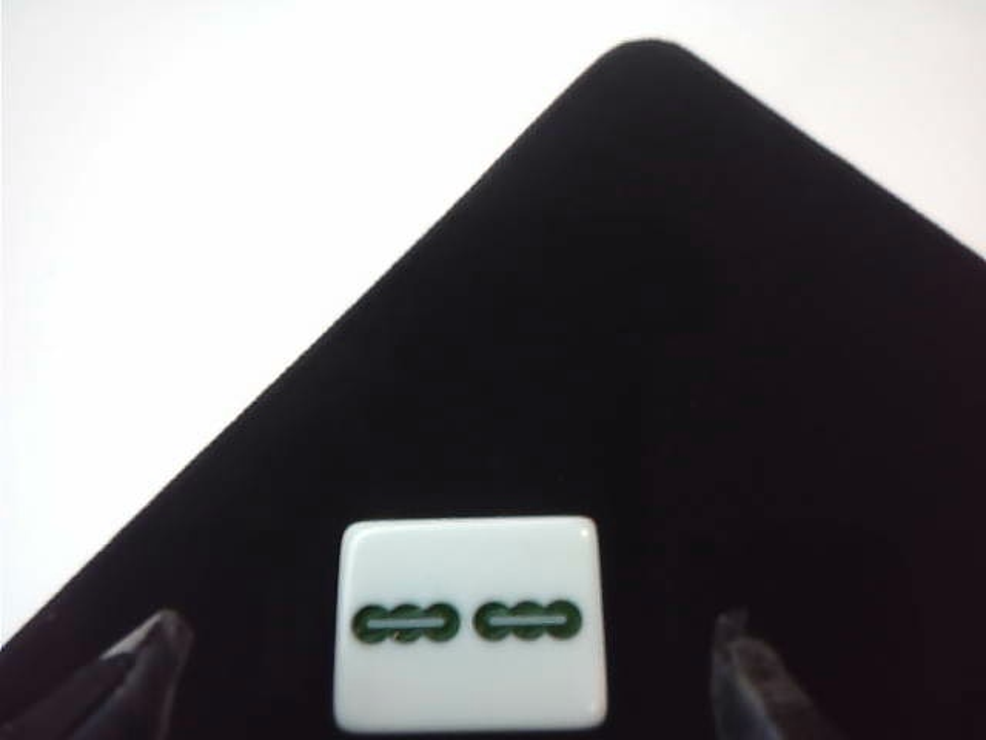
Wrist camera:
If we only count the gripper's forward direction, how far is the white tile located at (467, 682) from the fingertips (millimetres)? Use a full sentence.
Along the gripper's pointing direction, the white tile located at (467, 682) lies ahead of the fingertips by 8 millimetres.
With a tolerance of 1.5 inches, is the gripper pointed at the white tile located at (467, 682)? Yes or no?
yes
